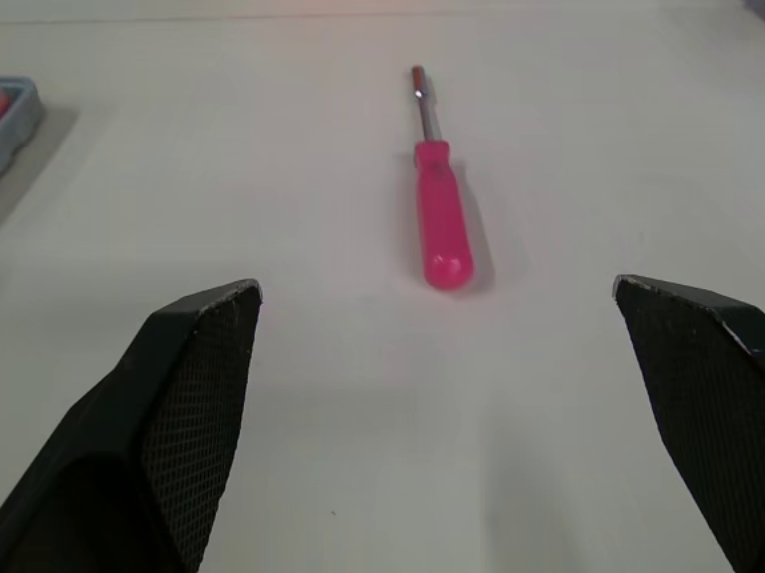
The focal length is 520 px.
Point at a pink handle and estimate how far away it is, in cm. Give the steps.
Pixel: (449, 267)
Edges: (420, 217), (462, 213)
Apparent span = √((462 − 420)² + (217 − 213)²) = 42 px
True span ≈ 1.8 cm
Distance = focal length × true span / apparent span = 520 × 1.8 / 42 = 22.3 cm
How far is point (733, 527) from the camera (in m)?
0.068
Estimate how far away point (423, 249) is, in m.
0.214
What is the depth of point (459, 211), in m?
0.221
